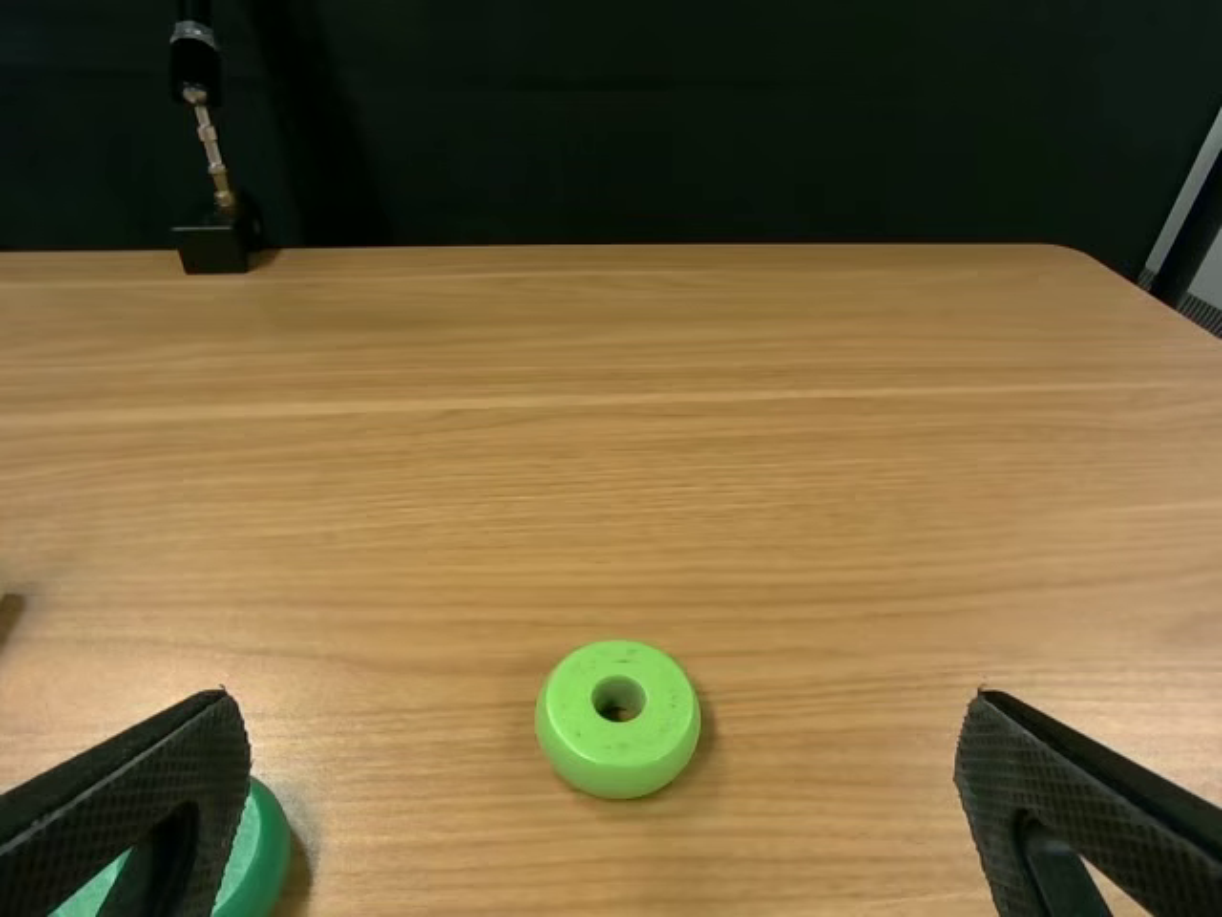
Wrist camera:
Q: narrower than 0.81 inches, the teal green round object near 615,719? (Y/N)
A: N
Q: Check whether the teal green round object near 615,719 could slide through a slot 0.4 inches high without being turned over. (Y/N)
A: N
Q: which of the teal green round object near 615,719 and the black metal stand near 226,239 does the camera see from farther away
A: black metal stand
